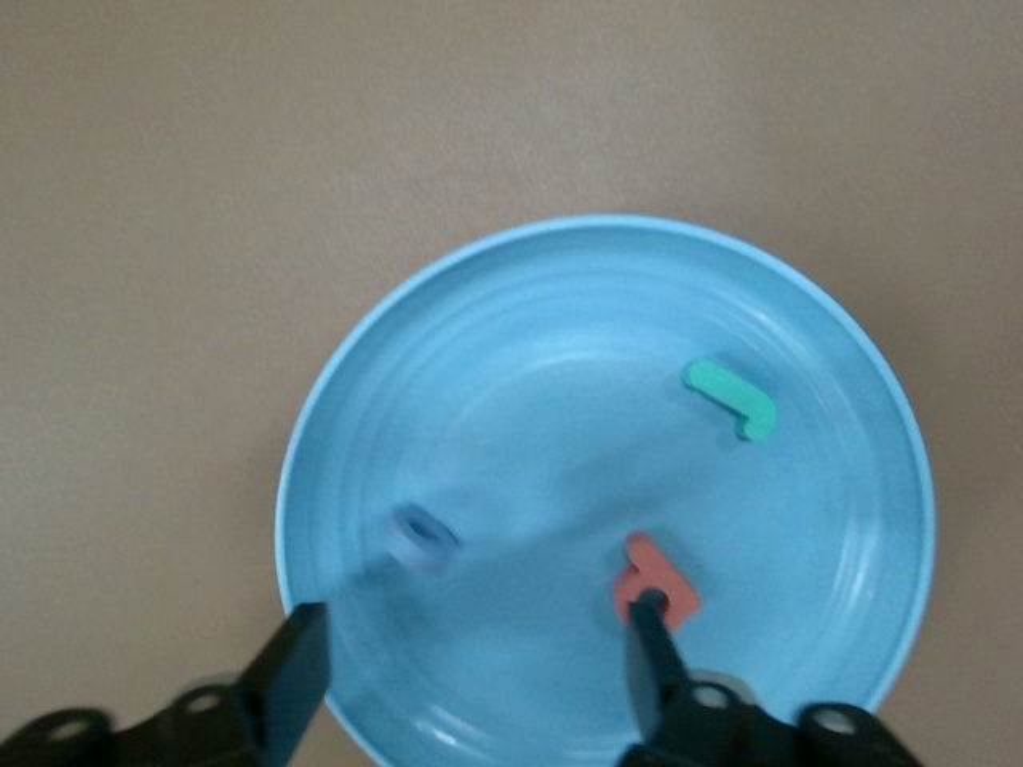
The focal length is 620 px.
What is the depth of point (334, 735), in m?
0.22
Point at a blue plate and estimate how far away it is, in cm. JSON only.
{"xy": [505, 400], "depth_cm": 20.1}
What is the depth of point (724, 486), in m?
0.20
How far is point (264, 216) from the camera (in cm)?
20.1
